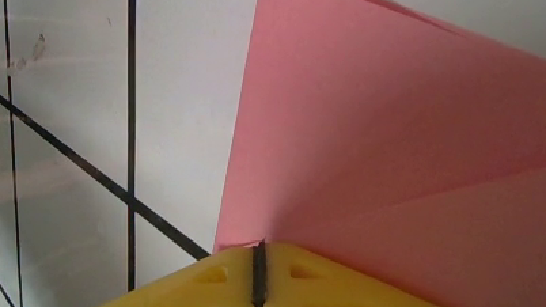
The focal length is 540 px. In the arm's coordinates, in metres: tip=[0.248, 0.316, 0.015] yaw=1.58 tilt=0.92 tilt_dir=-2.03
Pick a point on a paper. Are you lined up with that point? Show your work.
Paper: at (454, 166)
Going straight down, the gripper lands at: (288, 264)
Error right in the picture ≈ 0.034 m
Error up in the picture ≈ 0.025 m
Picture right, in the arm's axes = (cos(yaw), sin(yaw)) = (cos(1.58), sin(1.58)) = (-0.009, 1.000)
Picture up, in the arm's axes = (-sin(yaw), cos(yaw)) = (-1.000, -0.009)
Move = error right × picture right + error up × picture up = 0.034 × (-0.009, 1.000) + 0.025 × (-1.000, -0.009) = (-0.025, 0.034) m
Target = tip + move = (0.248, 0.316) + (-0.025, 0.034) = (0.223, 0.350) m
Length of the move = √((-0.025)² + 0.034²) = 0.042 m
Lined up (within 0.02 m)? 0.042 ≥ 0.02, so no
